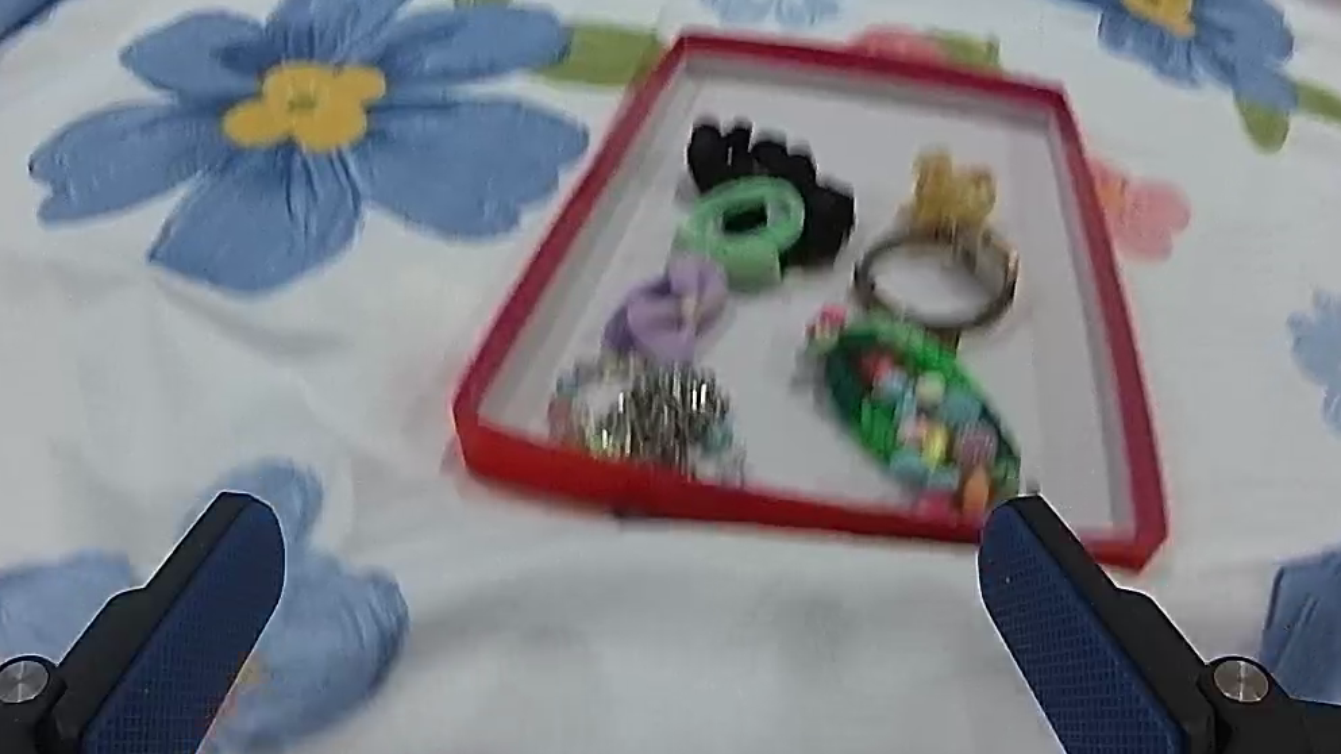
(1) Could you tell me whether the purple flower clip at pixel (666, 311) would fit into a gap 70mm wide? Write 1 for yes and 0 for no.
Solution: 1
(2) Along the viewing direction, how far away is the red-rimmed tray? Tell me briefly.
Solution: Approximately 281mm.
